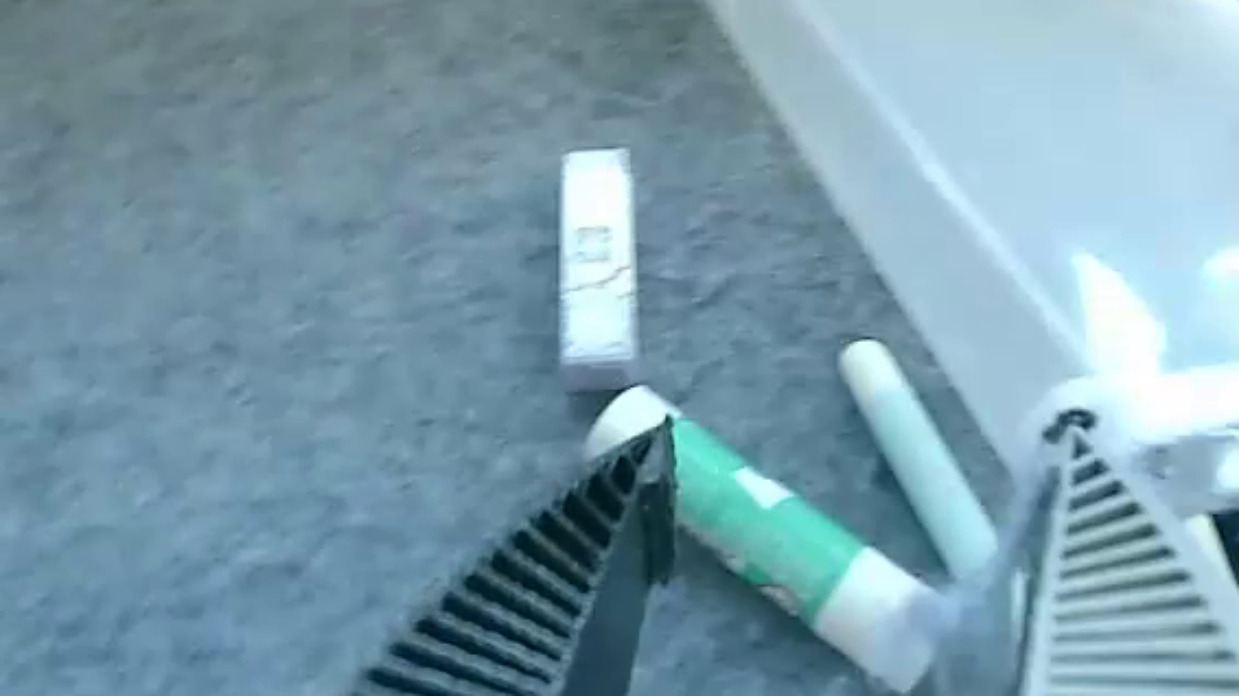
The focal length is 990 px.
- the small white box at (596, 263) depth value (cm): 24.3
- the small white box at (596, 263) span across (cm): 1.9
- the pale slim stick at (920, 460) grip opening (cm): 1.3
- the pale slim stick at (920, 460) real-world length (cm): 5.8
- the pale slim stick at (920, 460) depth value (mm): 220
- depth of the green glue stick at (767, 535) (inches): 8.1
